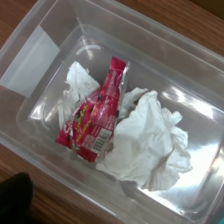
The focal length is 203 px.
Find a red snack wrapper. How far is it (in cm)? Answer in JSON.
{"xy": [94, 115], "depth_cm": 26.7}
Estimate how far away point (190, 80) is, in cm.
29.8
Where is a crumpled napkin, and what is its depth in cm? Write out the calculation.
Pixel: (147, 143)
Edges: (126, 180), (181, 115)
Size in the image = sqrt((181 - 126)^2 + (180 - 115)^2) = 85 px
Real size: about 11.6 cm
Distance from the camera = focal length * real size / size in the image = 203 * 11.6 / 85 = 27.7 cm
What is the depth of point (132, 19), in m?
0.224
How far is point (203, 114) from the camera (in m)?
0.301
